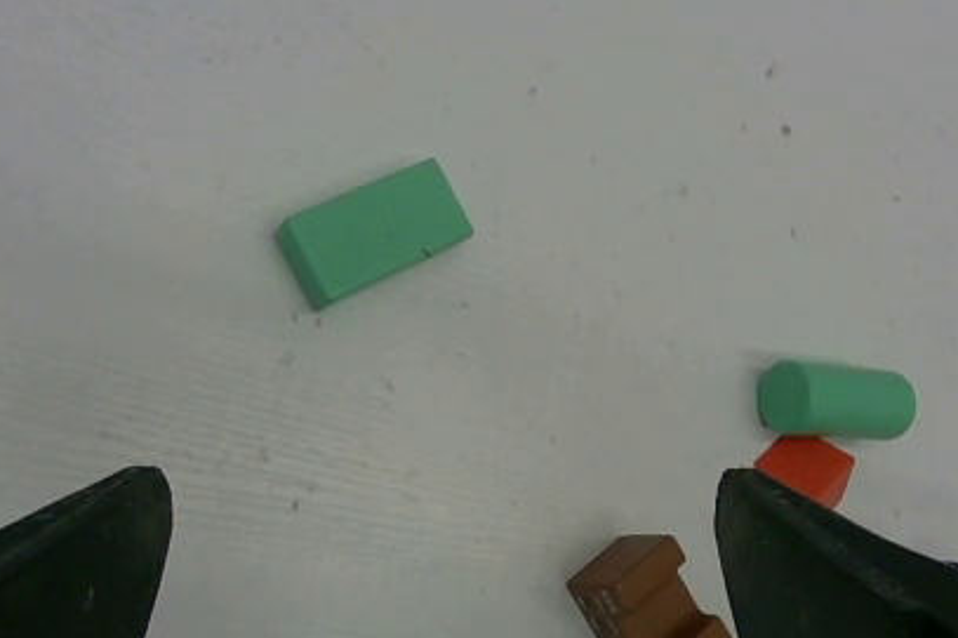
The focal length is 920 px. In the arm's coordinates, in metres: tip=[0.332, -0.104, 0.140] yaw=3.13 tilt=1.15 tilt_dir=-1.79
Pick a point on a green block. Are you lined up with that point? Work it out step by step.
Green block: pixel (377, 234)
Where the gripper would land if lowered vertically: (248, 576)
Error right in the image: about 0.030 m
Error up in the image: about 0.107 m
Image right, in the arm's axes = (cos(yaw), sin(yaw)) = (cos(3.13), sin(3.13)) = (-1.000, 0.012)
Image up, in the arm's axes = (-sin(yaw), cos(yaw)) = (-0.012, -1.000)
Move = error right * image right + error up * image up = 0.030 * (-1.000, 0.012) + 0.107 * (-0.012, -1.000) = (-0.031, -0.107) m
New position = tip + move = (0.332, -0.104) + (-0.031, -0.107) = (0.301, -0.211) m
Length of the move = sqrt((-0.031)^2 + (-0.107)^2) = 0.111 m
Lined up (within 0.02 m)? 0.111 >= 0.02, so no
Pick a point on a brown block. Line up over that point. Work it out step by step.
Brown block: pixel (650, 613)
Where the gripper would land if lowered vertically: (248, 576)
Error right in the image: about 0.128 m
Error up in the image: about -0.010 m
Image right, in the arm's axes = (cos(yaw), sin(yaw)) = (cos(3.13), sin(3.13)) = (-1.000, 0.012)
Image up, in the arm's axes = (-sin(yaw), cos(yaw)) = (-0.012, -1.000)
Move = error right * image right + error up * image up = 0.128 * (-1.000, 0.012) + (-0.010) * (-0.012, -1.000) = (-0.128, 0.012) m
New position = tip + move = (0.332, -0.104) + (-0.128, 0.012) = (0.204, -0.092) m
Length of the move = sqrt((-0.128)^2 + 0.012^2) = 0.129 m
Lined up to begin with (within 0.02 m)? 0.129 >= 0.02, so no
